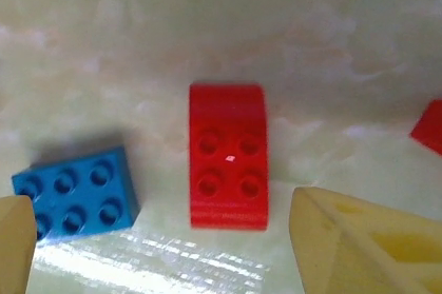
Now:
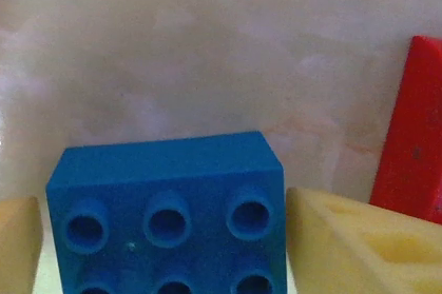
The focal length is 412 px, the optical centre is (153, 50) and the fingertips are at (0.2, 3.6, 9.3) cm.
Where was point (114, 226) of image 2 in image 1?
[40, 190]
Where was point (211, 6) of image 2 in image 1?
[88, 85]
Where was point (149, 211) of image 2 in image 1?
[53, 180]
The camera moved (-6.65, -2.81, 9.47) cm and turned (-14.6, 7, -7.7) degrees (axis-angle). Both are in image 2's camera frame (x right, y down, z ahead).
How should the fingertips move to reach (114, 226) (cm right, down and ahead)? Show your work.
In image 1: (40, 190)
Lens distortion: small
Without the rotation = (40, 190) rotated by (14.6, -7, 7.7) degrees = (-20, 64)
Shift in y = 64 − 226 = -162 px
Pixels from centre = 64 − 50 = 14 px
Depth = (focal length × move down − pixels from centre × move ahead) / shift = (412 × (-2.81) − 14 × 9.47) / (-162) = (-1157.72 − 132.58) / (-162) = -1290.3 / (-162) = 8.0 cm
Right of the camera = (x − centre x) × depth / focal length = (114 − 153) × 8.0 / 412 = -0.8 cm
Down from the camera = (y − centre y) × depth / focal length = (226 − 50) × 8.0 / 412 = 3.4 cm
Offset = (right, down, depth) − fingertips = (-0.8, 3.4, 8.0) − (0.2, 3.6, 9.3) = (-1.0, -0.2, -1.3) cm
Between the fingers? yes
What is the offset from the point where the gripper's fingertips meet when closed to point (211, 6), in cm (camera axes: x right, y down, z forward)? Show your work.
In image 1: (88, 85)
Lens distortion: small
Without the rotation = (88, 85) rotated by (14.6, -7, 7.7) degrees = (37, -34)
Shift in x = 37 − 211 = -174 px
Pixels from centre = 37 − 153 = -116 px
Depth = (focal length × move right − pixels from centre × move ahead) / shift = (412 × (-6.65) − (-116) × 9.47) / (-174) = (-2739.8 − (-1098.52)) / (-174) = -1641.28 / (-174) = 9.4 cm
Right of the camera = (x − centre x) × depth / focal length = (211 − 153) × 9.4 / 412 = 1.3 cm
Down from the camera = (y − centre y) × depth / focal length = (6 − 50) × 9.4 / 412 = -1.0 cm
Offset = (right, down, depth) − fingertips = (1.3, -1.0, 9.4) − (0.2, 3.6, 9.3) = (1.1, -4.6, 0.1) cm
Between the fingers? no
